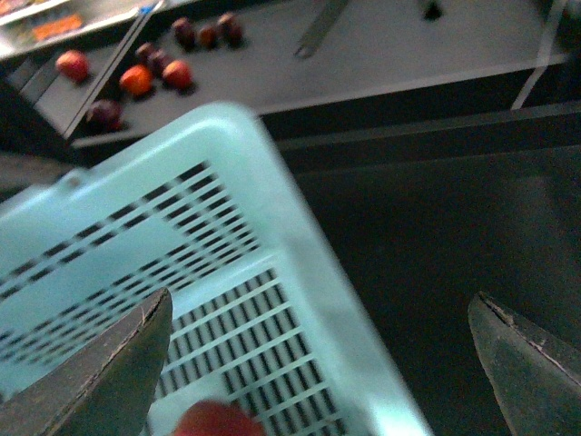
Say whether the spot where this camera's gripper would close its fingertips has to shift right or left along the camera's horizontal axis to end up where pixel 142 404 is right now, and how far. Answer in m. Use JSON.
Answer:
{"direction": "left", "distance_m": 0.042}

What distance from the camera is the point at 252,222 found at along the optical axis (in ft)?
1.013

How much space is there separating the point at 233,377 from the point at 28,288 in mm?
189

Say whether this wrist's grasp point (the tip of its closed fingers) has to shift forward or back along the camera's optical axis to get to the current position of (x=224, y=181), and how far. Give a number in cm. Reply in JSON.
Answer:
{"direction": "forward", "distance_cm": 15.1}

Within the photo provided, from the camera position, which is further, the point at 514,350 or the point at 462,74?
the point at 462,74

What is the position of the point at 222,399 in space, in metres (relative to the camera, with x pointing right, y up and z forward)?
(-0.064, -0.166, 0.338)

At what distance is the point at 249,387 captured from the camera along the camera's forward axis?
33.8 cm

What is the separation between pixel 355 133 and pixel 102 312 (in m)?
0.487

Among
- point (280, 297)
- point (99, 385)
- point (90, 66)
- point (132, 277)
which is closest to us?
point (99, 385)

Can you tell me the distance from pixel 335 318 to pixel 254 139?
10.9 cm

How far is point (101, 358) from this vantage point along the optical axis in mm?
70

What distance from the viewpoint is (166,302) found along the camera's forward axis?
0.320 feet

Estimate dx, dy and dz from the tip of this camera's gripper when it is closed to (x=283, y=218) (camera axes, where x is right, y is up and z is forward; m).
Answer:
(-0.011, 0.024, 0.080)

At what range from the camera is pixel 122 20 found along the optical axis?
132.9 cm

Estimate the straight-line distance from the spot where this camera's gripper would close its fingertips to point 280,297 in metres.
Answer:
0.269

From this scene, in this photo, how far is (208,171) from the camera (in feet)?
0.783

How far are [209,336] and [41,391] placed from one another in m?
0.316

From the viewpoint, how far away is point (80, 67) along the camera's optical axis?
50.16 inches

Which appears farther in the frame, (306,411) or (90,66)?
(90,66)

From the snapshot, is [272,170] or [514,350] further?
[272,170]

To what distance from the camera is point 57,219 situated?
23.2cm

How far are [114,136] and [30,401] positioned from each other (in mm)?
935

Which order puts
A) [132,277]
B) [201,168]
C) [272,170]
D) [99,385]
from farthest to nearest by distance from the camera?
[132,277]
[201,168]
[272,170]
[99,385]

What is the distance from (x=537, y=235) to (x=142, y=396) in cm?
57.9

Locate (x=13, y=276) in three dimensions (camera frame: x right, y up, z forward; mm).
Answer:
(-196, -38, 253)

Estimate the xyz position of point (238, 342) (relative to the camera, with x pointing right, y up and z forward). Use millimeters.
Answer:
(-52, -119, 356)

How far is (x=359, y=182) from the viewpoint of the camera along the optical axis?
655 millimetres
